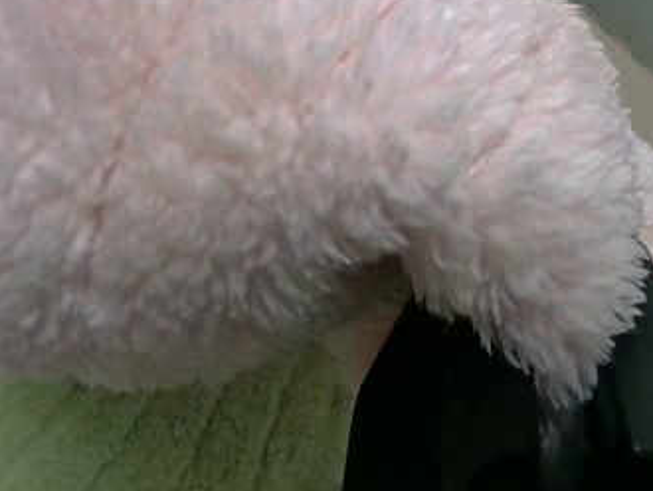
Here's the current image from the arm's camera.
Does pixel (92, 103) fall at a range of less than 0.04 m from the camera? No
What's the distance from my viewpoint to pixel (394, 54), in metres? I'd estimate 0.060 m.
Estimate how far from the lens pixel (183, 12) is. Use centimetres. The camera is 6.2 cm from pixel (183, 12).
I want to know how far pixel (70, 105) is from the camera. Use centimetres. Around 6.3 cm.
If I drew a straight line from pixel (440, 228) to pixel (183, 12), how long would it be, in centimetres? Close to 2.6 cm.
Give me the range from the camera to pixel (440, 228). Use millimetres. Depth: 61 mm.
